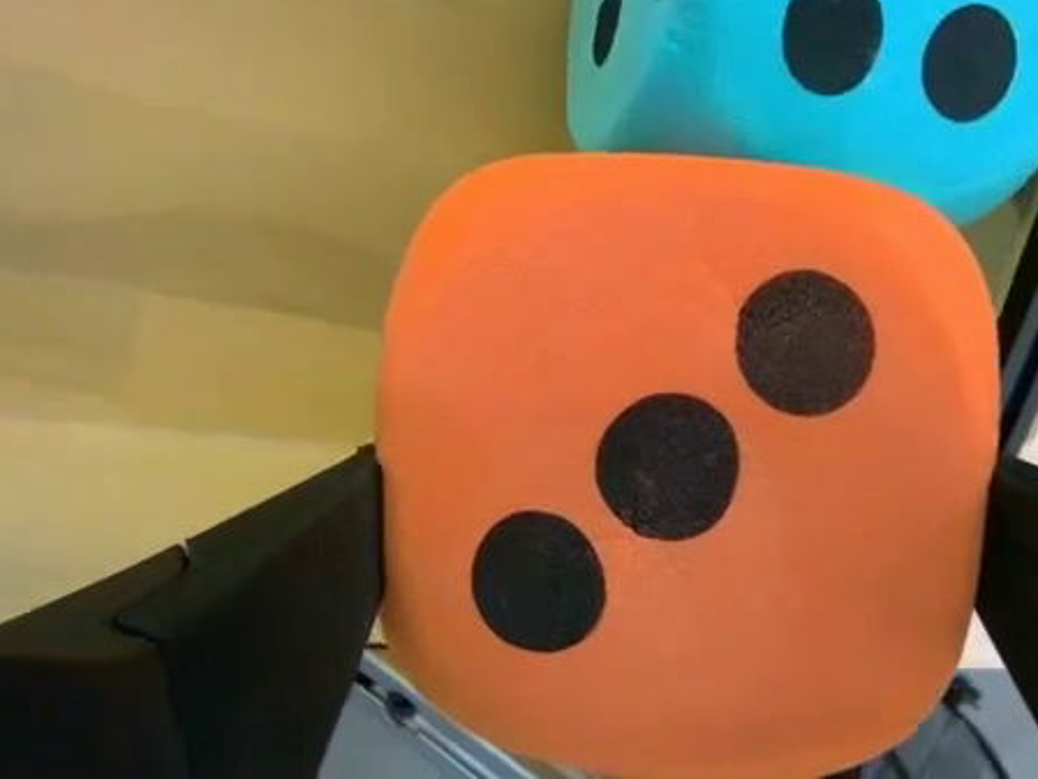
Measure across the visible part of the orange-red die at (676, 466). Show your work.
Real size ≈ 7.5 cm
Edges: (381, 456), (987, 478)
Apparent size = √((987 - 381)² + (478 - 456)²) = 606 px
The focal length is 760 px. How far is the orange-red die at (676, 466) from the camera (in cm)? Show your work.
Depth = focal length · real size / apparent size = 760 · 7.5 / 606 = 9.4 cm
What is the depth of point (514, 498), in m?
0.092
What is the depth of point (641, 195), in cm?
9.0
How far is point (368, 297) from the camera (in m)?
0.188
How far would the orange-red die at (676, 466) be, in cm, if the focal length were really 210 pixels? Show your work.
Depth = focal length · real size / apparent size = 210 · 7.5 / 606 = 2.6 cm
